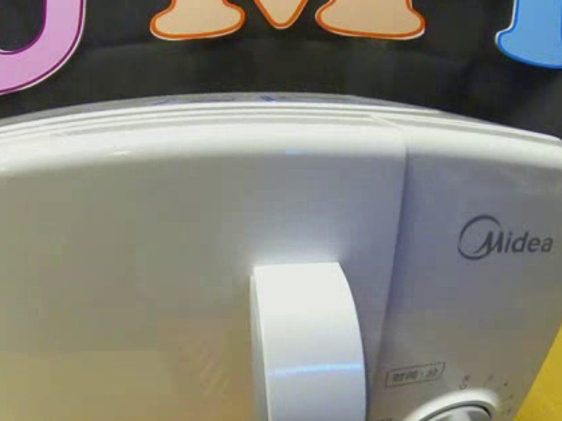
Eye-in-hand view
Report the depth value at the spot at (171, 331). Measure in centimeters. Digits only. 9.5
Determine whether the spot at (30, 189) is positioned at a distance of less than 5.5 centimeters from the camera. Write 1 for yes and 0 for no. 0
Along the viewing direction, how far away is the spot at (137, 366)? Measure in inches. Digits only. 3.8
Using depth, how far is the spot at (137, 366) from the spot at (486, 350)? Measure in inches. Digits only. 3.9
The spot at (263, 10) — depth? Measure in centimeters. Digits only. 48.2
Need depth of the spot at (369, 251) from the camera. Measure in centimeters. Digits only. 9.3
